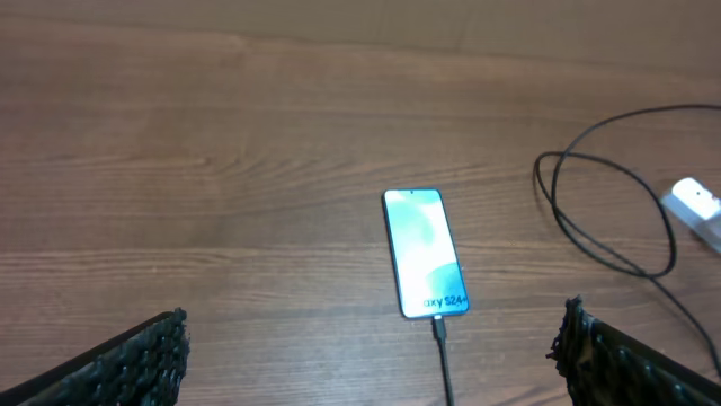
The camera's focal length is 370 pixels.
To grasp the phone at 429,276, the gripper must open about 8 centimetres.
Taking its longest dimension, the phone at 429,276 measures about 15 centimetres.
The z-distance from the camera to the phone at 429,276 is 41 centimetres.
